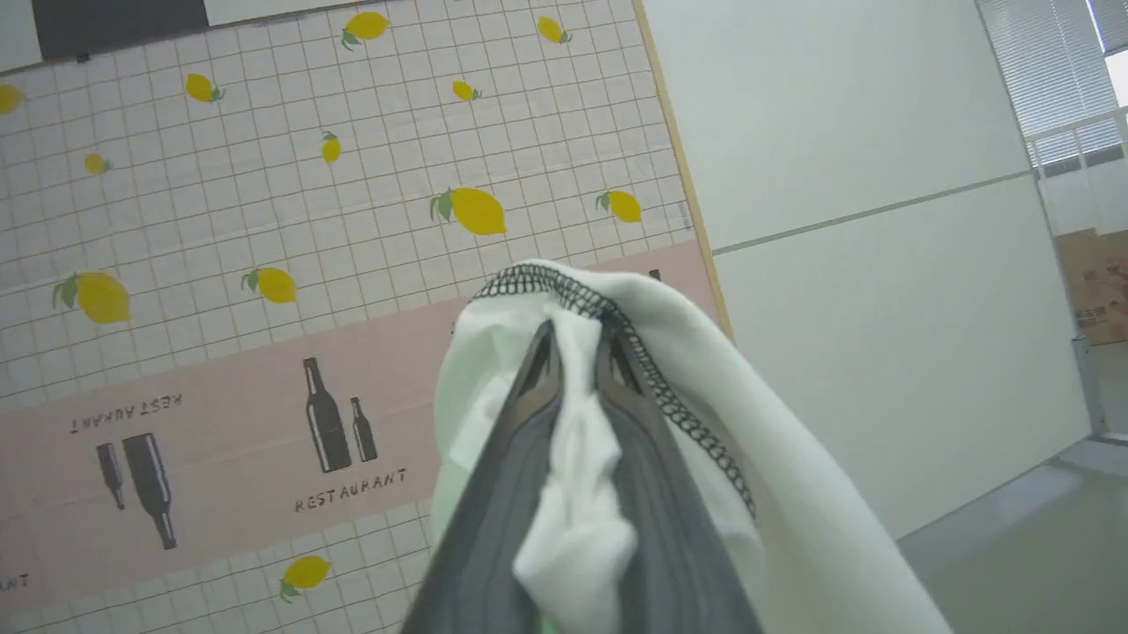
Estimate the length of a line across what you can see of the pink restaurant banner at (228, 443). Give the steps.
Real size ≈ 31.6 cm
Endpoints: (207, 362), (257, 548)
Size in the image = √((257 - 207)² + (548 - 362)²) = 193 px
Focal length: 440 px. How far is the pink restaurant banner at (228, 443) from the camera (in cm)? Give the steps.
Distance = focal length × real size / size in the image = 440 × 31.6 / 193 = 72.0 cm
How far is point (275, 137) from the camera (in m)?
0.709
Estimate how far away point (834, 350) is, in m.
1.000
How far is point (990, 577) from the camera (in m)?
0.952
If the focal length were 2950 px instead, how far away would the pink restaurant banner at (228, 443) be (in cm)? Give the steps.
Distance = focal length × real size / size in the image = 2950 × 31.6 / 193 = 483.0 cm
